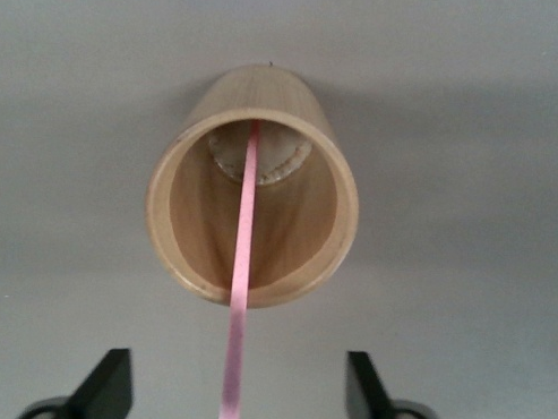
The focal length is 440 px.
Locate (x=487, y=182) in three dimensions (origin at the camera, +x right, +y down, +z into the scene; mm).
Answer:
(138, -18, 292)

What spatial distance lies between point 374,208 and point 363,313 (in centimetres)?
8.8

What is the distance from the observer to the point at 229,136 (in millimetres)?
257

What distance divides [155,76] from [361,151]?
0.444 ft

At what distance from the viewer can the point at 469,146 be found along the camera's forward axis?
0.925 ft

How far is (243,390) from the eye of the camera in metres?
0.368

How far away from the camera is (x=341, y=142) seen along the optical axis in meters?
0.279

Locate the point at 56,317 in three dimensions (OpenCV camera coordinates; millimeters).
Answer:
(-173, 84, 334)

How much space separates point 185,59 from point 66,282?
18.7cm

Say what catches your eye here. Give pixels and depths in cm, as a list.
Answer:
- orange-brown cup [293,219]: 21.8 cm
- chopstick [239,318]: 16.3 cm

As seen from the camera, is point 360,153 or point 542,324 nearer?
point 360,153

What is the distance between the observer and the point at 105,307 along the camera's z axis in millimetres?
330

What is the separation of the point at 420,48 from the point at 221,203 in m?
0.148

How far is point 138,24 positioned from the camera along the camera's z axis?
0.811 feet

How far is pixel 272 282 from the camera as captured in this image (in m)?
0.179

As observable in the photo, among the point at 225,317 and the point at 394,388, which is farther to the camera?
the point at 394,388

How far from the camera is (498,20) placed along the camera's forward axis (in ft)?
0.821

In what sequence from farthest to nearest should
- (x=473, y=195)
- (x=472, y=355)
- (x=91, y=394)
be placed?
1. (x=472, y=355)
2. (x=473, y=195)
3. (x=91, y=394)
